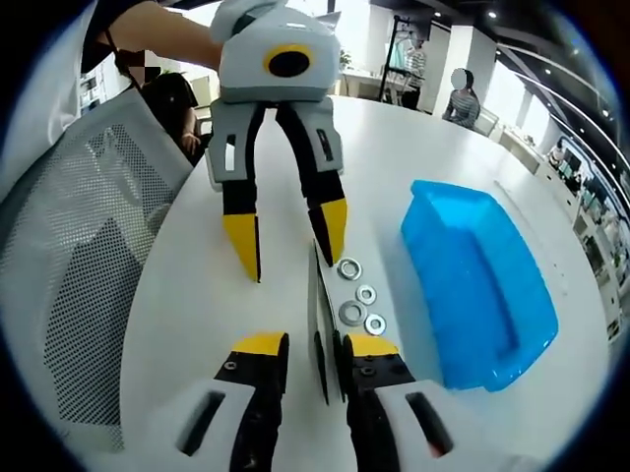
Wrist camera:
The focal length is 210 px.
Give the pixel coordinates of the tweezers.
Answer:
(320,353)
Pixel (357,87) is how far from the camera in inches? Round it. Write numbers in words.
Answer:
eighty-four inches
Find any washers and give the pixel.
Answer:
(366,294)
Is pixel (306,318) farther from the camera than pixel (233,71)? Return a boolean.
Answer:
true
